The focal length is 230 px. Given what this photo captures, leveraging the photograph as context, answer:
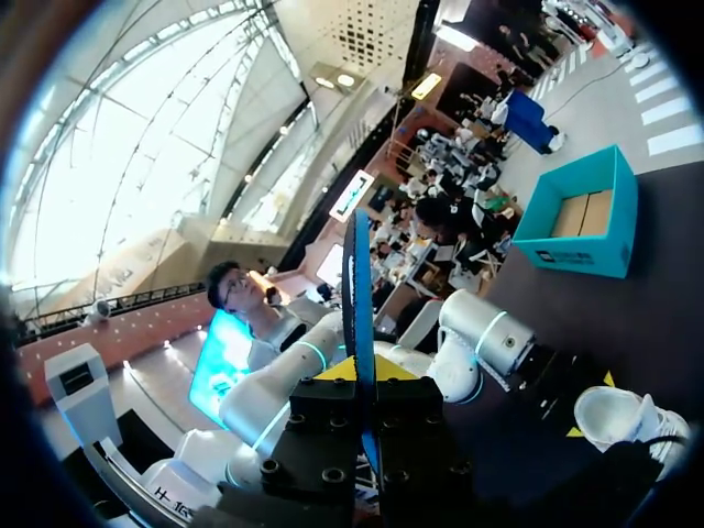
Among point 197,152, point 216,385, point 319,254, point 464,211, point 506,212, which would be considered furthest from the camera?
point 319,254

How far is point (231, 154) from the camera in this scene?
3.94 m

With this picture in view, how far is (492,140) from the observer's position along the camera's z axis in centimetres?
400.7

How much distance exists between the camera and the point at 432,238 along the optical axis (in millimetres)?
2667

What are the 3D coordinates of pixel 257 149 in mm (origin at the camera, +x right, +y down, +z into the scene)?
(-2611, -2900, 4534)

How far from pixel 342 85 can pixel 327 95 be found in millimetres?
510

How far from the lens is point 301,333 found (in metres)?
0.86

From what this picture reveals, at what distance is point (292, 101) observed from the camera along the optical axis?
14.340 feet

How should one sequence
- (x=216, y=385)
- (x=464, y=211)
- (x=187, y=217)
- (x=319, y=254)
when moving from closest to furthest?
(x=216, y=385)
(x=464, y=211)
(x=187, y=217)
(x=319, y=254)

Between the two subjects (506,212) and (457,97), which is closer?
(506,212)

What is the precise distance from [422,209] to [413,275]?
0.84m

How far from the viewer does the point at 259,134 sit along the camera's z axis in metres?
4.26

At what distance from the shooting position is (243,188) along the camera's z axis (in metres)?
4.80

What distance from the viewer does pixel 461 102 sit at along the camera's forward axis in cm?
470.3

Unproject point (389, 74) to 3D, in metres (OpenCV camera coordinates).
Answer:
(0.640, -5.606, 4.829)

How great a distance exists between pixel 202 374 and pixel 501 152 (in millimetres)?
5765

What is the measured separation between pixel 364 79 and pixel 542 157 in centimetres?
521.6

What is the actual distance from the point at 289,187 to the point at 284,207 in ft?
2.14

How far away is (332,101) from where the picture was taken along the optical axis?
16.868 feet

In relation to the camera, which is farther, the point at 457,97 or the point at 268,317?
the point at 457,97

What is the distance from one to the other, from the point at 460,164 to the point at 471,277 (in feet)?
9.19

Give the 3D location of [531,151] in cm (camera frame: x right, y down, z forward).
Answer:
(257.4, -187.1, 259.2)

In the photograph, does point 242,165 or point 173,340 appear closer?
point 173,340
